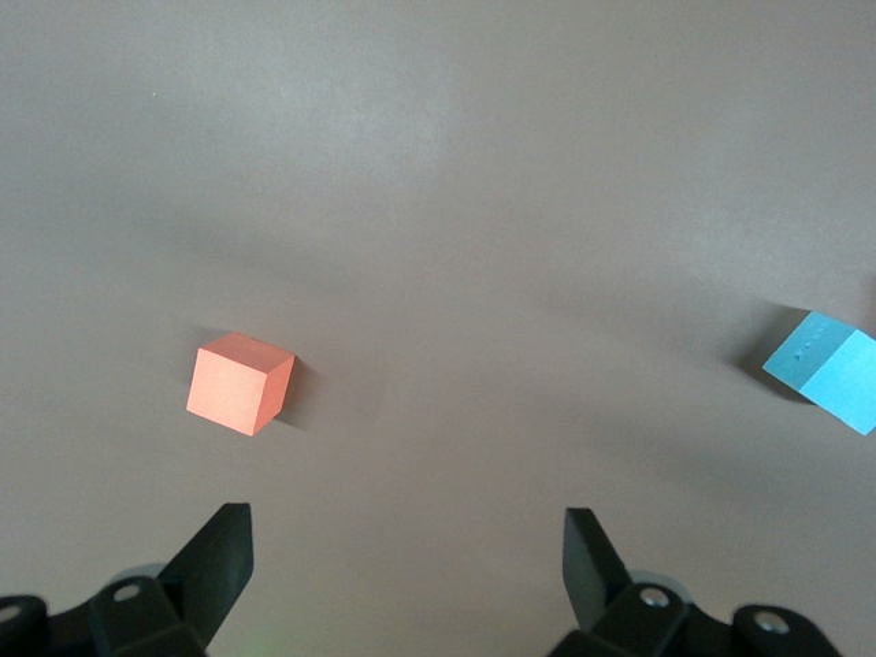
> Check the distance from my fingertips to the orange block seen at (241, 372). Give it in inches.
12.4 inches
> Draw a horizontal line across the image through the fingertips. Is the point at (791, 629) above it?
No
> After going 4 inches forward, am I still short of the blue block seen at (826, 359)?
Yes
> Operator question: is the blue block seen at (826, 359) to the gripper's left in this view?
No
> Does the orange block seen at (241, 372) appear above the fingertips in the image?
Yes
